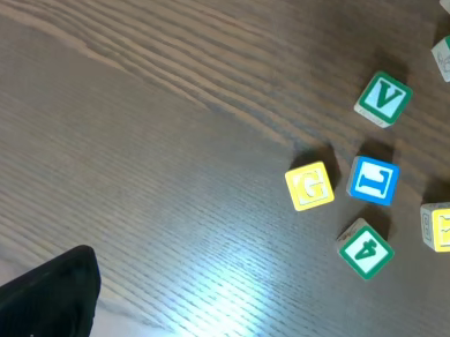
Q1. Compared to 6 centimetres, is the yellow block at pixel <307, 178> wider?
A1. no

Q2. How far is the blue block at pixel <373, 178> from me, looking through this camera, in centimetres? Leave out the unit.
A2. 27.1

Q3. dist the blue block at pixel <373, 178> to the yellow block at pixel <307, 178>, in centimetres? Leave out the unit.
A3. 4.7

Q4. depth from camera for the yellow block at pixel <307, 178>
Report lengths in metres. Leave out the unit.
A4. 0.276

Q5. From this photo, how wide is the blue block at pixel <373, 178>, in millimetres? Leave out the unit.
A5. 32

